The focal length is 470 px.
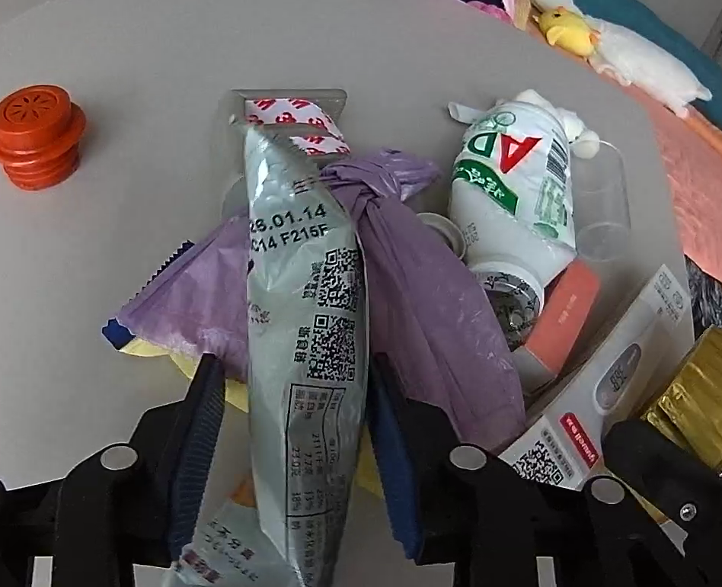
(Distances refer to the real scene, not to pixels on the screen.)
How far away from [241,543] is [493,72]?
35.2 cm

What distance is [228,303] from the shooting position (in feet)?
0.416

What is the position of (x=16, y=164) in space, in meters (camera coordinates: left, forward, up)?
(0.129, 0.138, 0.048)

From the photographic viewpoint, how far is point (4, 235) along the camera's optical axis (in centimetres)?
14.1

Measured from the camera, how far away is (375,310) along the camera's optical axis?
136 millimetres

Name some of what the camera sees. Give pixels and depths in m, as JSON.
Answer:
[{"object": "white drink bottle", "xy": [516, 182], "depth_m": 0.197}, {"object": "orange stopper", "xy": [35, 136], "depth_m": 0.136}, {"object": "knotted purple bag", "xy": [416, 296], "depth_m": 0.143}, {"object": "silver snack wrapper", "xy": [302, 313], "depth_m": 0.099}]

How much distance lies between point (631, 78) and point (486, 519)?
173.4 cm

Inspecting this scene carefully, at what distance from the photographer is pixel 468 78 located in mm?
307

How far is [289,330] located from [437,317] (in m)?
0.057

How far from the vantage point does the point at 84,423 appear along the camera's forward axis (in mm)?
119

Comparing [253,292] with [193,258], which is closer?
[253,292]

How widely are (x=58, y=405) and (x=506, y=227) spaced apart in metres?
0.162

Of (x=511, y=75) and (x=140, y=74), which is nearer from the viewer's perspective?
(x=140, y=74)

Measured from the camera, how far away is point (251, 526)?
3.78 inches

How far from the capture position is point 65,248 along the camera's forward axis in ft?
0.486

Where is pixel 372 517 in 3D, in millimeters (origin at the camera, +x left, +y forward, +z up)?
(-5, 132, -68)

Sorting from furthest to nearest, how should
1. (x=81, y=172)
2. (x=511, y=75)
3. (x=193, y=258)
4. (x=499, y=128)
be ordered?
(x=511, y=75) > (x=499, y=128) > (x=81, y=172) > (x=193, y=258)

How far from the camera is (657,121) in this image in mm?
1214
